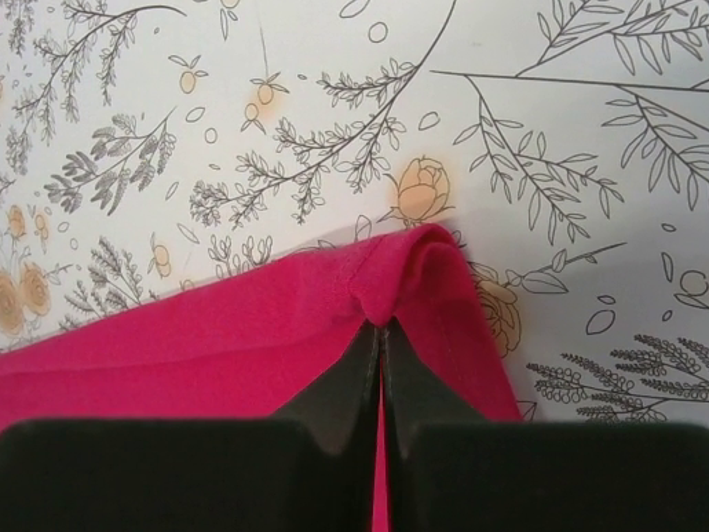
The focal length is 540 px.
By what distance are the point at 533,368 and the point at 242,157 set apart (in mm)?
121

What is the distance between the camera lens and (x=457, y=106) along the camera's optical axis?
0.14 meters

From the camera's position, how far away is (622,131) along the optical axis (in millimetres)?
122

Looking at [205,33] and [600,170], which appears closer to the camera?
[600,170]

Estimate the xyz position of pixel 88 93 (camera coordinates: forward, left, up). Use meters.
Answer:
(0.242, 0.117, 0.076)

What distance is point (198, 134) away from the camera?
0.21 m

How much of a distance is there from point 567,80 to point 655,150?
0.03m

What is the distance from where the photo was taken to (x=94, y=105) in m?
0.24

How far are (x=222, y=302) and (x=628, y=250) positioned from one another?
147mm

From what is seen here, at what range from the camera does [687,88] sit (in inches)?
4.43

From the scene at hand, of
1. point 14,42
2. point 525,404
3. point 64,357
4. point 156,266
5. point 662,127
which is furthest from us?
point 64,357

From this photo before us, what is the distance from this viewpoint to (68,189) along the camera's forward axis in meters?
0.27

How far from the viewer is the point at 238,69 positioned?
0.19m

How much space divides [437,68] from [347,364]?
0.09 meters

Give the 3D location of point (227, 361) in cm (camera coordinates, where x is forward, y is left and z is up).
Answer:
(22.2, 5.1, -3.9)

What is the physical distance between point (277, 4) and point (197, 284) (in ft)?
0.36

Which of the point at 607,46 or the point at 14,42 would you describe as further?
the point at 14,42

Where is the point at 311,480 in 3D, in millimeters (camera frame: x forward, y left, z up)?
(42, 3, -17)

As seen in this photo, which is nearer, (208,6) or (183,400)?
(208,6)

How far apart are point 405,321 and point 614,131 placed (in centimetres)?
7.2

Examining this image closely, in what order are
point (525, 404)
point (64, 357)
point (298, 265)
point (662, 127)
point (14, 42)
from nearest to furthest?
point (662, 127) → point (525, 404) → point (298, 265) → point (14, 42) → point (64, 357)

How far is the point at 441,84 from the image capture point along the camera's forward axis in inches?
5.74

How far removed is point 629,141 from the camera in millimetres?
121
